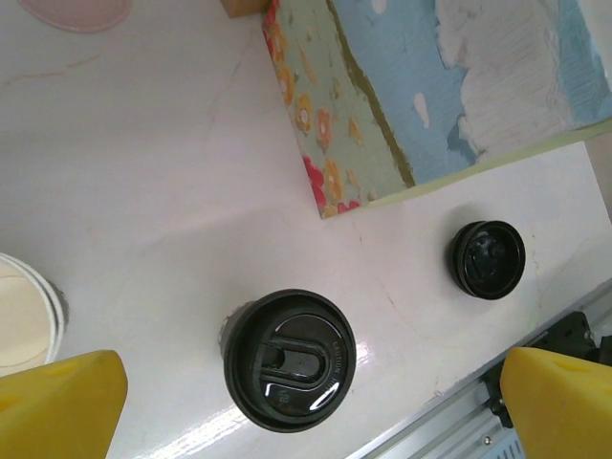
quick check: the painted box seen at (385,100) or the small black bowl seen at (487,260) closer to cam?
The painted box is nearer.
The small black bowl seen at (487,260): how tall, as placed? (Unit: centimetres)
It stands 4.1 cm high.
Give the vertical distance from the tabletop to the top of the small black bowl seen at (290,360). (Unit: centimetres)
It reaches 12.5 cm.
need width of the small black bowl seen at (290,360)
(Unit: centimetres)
Something like 8.6 cm.
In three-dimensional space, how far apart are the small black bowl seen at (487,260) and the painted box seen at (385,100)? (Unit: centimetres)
Best guess: 27.4 cm.
